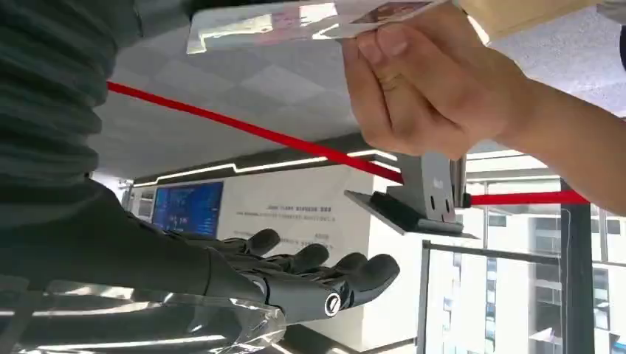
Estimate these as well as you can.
Q: farther from camera: the spot at pixel (x=443, y=268) or the spot at pixel (x=213, y=68)?
A: spot at pixel (x=443, y=268)
Q: From the camera, how far is the spot at pixel (x=367, y=313) (m)? Number only.
A: 2.91
Q: In this picture, how far from the camera is the spot at pixel (x=318, y=65) (m)? Number only.
A: 2.13
Q: How far from the camera would you say the spot at pixel (x=401, y=251) is (m)? Number only.
A: 3.35
Q: Ranking the spot at pixel (x=406, y=212) and the spot at pixel (x=186, y=71) by distance from the camera, which comes out farther?
A: spot at pixel (x=186, y=71)
Q: How far is the spot at pixel (x=443, y=268) from the spot at pixel (x=401, y=251) (m)? Number only.
A: 0.75
